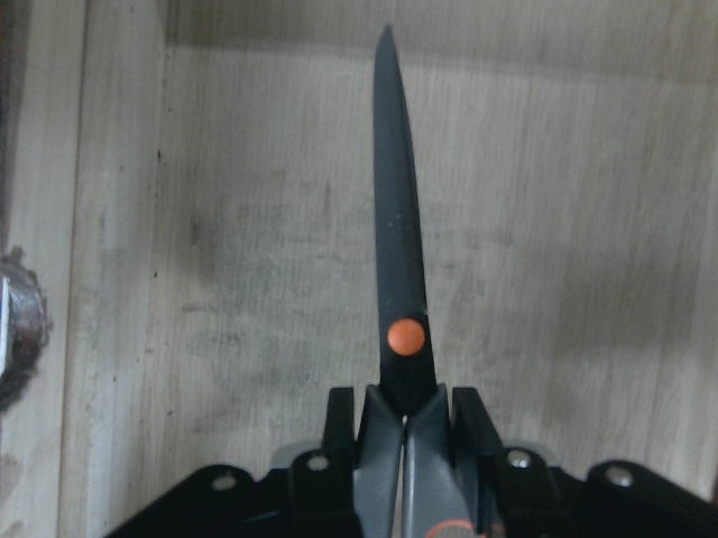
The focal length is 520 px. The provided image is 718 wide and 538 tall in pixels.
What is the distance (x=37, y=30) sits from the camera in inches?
5.26

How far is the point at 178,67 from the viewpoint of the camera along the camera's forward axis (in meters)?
0.185

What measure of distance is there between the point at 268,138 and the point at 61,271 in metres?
0.081

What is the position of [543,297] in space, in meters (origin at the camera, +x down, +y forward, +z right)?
(0.011, 0.193, 0.067)

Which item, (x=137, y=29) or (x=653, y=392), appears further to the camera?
(x=653, y=392)

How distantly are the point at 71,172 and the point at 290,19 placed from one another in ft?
0.297

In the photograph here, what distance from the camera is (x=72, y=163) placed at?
0.499 ft

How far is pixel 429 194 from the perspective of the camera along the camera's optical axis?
7.45 inches

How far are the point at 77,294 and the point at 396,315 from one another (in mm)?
98

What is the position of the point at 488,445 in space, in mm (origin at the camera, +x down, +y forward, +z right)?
(42, 123, 30)

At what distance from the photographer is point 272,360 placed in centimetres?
19.2

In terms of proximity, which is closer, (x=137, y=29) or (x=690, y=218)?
(x=137, y=29)

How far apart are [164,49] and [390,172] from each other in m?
0.100

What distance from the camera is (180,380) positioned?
192 mm

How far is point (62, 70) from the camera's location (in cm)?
14.5

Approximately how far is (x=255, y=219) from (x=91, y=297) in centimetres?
6.0

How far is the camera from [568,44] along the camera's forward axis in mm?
186

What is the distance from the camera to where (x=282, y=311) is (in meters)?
0.191

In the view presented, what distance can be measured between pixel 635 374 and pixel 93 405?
193 mm

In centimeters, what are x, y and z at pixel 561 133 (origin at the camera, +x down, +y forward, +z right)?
(-4.9, 18.9, 7.2)
